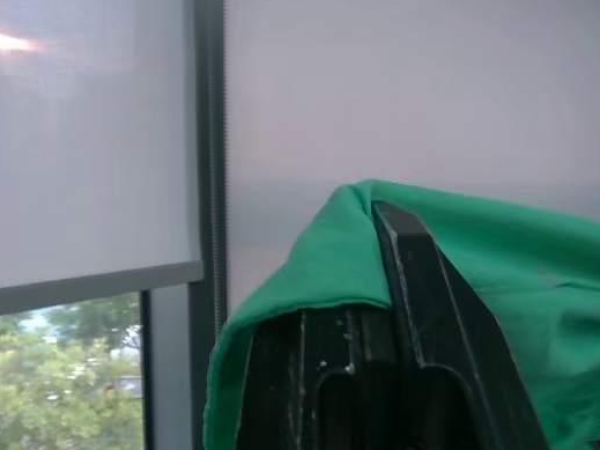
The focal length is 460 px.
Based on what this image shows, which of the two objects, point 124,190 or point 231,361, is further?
point 124,190

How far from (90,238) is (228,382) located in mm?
576

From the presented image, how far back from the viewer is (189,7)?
0.632m

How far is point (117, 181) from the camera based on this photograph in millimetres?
602

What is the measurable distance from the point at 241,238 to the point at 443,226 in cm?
62.8

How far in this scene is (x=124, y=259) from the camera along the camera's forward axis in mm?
619

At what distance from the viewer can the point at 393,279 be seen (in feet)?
0.224

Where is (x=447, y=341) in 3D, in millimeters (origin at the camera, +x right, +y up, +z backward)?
(20, -16, -61)

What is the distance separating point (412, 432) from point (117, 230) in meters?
0.603

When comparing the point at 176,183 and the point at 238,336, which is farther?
the point at 176,183

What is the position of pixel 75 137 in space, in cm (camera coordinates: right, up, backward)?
(-27.7, 10.9, -56.5)

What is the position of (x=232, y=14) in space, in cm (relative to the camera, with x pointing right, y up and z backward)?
(-10.0, 31.5, -66.9)

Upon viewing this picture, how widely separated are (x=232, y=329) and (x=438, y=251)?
3.5 centimetres

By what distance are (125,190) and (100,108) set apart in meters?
0.109

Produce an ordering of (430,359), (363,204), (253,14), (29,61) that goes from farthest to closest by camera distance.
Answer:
(253,14) > (29,61) > (363,204) > (430,359)

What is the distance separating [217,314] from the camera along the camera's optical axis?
713 millimetres

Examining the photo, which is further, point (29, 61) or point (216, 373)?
point (29, 61)

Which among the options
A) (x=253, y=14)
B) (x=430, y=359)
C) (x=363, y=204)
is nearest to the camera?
(x=430, y=359)

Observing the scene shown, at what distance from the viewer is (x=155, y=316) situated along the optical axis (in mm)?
760

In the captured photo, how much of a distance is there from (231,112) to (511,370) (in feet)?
2.204

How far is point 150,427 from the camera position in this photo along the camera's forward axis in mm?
789

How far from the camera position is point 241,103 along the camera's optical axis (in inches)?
27.37

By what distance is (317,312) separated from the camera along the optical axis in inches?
2.54
